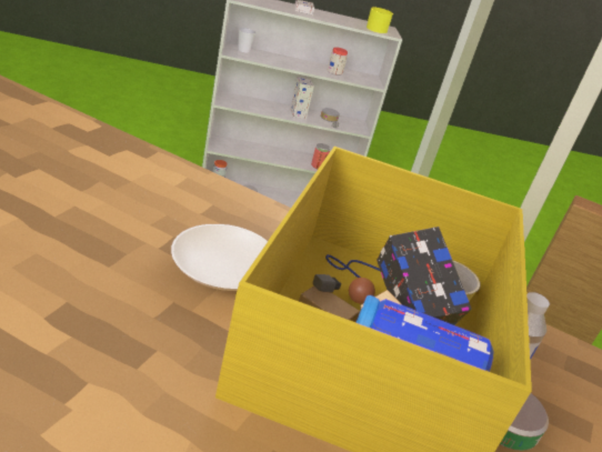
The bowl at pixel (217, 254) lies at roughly 92 centimeters from the camera.
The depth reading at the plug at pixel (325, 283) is 83 centimeters.
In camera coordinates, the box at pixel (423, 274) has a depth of 77 centimeters.
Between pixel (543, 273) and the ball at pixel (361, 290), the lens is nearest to the ball at pixel (361, 290).
